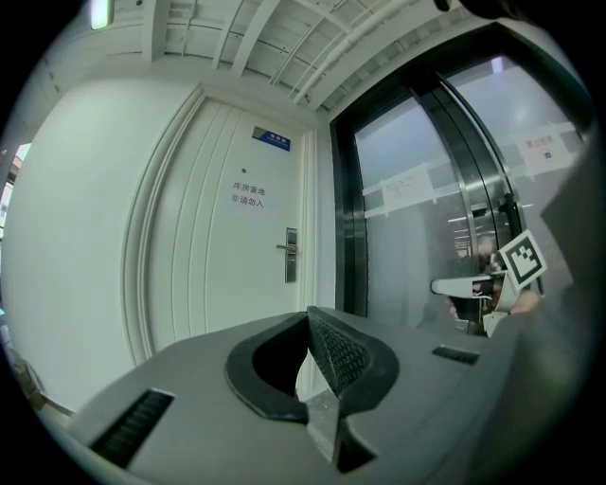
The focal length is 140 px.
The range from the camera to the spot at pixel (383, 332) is 3 inches.
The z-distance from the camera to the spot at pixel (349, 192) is 46 inches.
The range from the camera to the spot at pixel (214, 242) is 25 inches.
